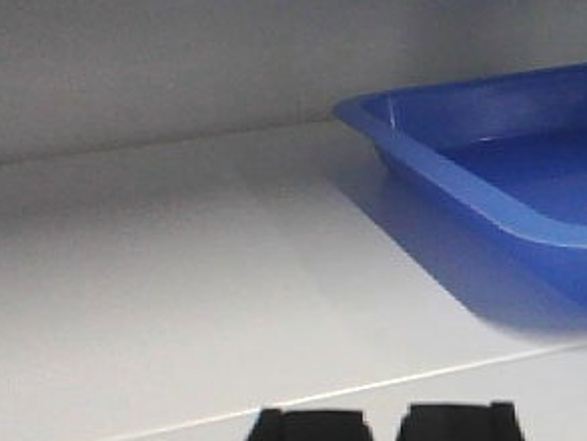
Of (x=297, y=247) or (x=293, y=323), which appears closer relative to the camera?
(x=293, y=323)

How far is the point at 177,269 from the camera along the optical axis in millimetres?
364

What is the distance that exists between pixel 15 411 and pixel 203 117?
0.346 m

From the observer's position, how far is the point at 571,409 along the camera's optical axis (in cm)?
23.0

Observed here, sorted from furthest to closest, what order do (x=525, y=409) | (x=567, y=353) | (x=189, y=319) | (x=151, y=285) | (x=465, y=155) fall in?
(x=465, y=155), (x=151, y=285), (x=189, y=319), (x=567, y=353), (x=525, y=409)

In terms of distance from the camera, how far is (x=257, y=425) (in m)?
0.111

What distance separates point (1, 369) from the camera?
11.71 inches

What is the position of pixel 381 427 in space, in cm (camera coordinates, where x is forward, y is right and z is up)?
(23.6, 2.1, -5.0)

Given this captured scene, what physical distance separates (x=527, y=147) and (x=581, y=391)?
25.0cm

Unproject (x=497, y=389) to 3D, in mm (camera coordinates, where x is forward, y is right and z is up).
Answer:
(245, 51, -43)

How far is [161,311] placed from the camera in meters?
0.325

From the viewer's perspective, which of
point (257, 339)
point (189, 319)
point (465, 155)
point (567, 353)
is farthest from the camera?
point (465, 155)

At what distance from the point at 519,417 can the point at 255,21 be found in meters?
0.397

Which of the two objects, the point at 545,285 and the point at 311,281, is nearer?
the point at 545,285

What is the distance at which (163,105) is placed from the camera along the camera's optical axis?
58.9 centimetres

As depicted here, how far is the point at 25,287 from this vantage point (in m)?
0.366

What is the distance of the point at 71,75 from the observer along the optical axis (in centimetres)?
57.3

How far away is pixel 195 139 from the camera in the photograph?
0.579m

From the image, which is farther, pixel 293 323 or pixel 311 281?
pixel 311 281

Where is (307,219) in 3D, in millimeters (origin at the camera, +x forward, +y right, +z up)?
(402, 6, 0)

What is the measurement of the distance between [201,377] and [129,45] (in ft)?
1.116

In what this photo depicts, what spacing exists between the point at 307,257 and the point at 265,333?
0.213ft

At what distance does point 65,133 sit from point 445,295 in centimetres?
33.6
